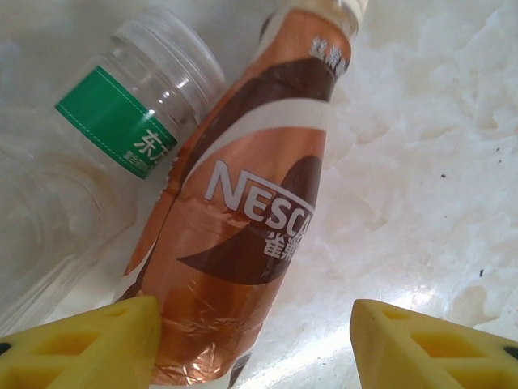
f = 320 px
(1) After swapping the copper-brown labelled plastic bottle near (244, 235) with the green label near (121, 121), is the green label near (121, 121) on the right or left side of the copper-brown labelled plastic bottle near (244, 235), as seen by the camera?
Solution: right
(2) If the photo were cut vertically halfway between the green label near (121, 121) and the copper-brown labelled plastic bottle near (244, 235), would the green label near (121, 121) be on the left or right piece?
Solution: left
